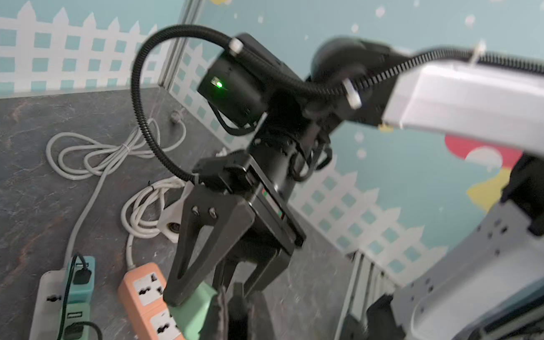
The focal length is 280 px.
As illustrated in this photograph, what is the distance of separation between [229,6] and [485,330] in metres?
1.018

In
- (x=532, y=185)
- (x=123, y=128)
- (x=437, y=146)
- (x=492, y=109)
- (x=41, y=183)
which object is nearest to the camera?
(x=492, y=109)

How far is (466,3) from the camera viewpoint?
54.3cm

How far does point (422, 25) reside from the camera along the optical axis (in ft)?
1.891

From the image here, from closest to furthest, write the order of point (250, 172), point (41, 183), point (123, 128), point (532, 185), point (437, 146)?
point (250, 172) < point (532, 185) < point (41, 183) < point (123, 128) < point (437, 146)

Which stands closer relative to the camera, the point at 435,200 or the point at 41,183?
the point at 41,183

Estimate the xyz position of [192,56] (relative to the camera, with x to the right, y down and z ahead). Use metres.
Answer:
(-0.245, -0.326, 0.815)

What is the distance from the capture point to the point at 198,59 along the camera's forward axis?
809 millimetres

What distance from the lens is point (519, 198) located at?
323 mm

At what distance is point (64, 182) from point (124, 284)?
203mm

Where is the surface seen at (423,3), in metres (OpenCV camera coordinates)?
(0.286, -0.302, 0.566)

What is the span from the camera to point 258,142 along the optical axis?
0.245 meters

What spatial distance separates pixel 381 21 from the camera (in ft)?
1.974

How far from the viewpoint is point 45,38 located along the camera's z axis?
500mm

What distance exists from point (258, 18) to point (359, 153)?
404 millimetres

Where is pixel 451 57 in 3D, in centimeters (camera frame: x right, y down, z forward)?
(13.5, -8.1, 22.9)

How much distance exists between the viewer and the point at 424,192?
0.663 metres

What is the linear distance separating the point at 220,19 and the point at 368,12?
1.243 ft

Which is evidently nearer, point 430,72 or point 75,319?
point 430,72

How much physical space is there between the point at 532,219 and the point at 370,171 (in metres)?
0.391

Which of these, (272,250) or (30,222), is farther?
(30,222)

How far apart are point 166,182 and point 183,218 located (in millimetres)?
321

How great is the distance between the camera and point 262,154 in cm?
23.6
